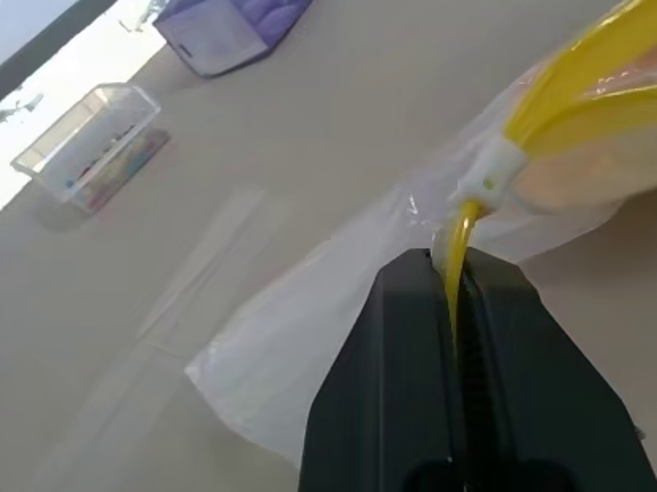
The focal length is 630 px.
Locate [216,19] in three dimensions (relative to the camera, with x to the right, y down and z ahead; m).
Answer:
(-0.083, -0.169, 0.464)

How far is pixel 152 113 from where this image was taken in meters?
0.465

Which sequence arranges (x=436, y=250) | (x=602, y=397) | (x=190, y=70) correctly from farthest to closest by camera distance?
(x=190, y=70) → (x=436, y=250) → (x=602, y=397)

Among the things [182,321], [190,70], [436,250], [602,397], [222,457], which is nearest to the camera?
[602,397]

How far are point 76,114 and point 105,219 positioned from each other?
132 mm

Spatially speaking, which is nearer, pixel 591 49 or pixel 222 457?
pixel 591 49

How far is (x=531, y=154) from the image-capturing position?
0.094 m

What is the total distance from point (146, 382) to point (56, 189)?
257 mm

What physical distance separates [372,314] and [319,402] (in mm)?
13

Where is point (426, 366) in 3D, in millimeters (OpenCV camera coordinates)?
(11, 13, 67)

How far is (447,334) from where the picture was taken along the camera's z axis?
72 mm

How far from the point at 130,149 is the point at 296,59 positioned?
0.445ft

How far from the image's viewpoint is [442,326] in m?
0.073

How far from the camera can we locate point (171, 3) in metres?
0.478

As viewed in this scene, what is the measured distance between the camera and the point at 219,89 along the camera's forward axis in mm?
481

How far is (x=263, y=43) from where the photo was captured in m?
0.465

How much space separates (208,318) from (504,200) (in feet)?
0.661

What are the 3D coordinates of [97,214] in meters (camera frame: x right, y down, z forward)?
(-0.158, -0.022, 0.442)

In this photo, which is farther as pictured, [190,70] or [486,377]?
[190,70]

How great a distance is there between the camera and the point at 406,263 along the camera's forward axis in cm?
8.6

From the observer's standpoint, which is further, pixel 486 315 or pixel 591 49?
pixel 591 49

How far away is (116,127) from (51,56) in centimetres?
34.8

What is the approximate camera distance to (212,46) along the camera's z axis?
48.9cm
